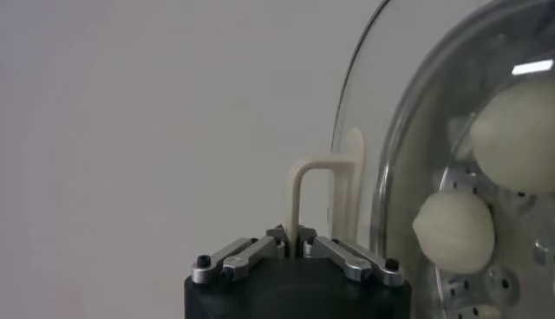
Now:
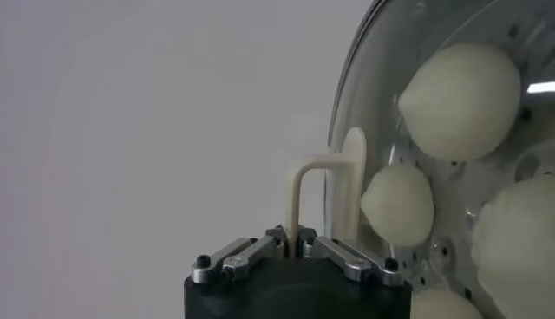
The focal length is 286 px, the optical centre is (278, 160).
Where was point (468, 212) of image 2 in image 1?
[538, 246]
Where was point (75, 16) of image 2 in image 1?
[139, 28]
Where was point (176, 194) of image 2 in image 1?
[216, 200]
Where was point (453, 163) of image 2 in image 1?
[521, 194]
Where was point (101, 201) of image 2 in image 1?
[146, 201]
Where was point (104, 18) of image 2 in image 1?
[165, 30]
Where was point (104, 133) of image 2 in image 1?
[155, 136]
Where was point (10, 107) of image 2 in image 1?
[75, 108]
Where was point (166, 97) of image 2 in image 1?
[215, 106]
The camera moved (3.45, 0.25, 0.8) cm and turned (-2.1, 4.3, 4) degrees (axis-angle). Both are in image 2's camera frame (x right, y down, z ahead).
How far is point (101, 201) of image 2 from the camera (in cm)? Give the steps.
Match in image 1: (146, 201)
Lens distortion: small
With the camera's turn undone = (146, 201) rotated by (2.1, -4.3, -4) degrees = (123, 202)
Parallax in x = 123 - 101 = 22 px
Pixels from centre = 123 - 278 = -155 px
Depth = (focal length × move right - pixels from centre × move ahead) / parallax = (286 × 3.45 - (-155) × 0.8) / 22 = (986.7 - (-124)) / 22 = 1110.7 / 22 = 50.5 cm
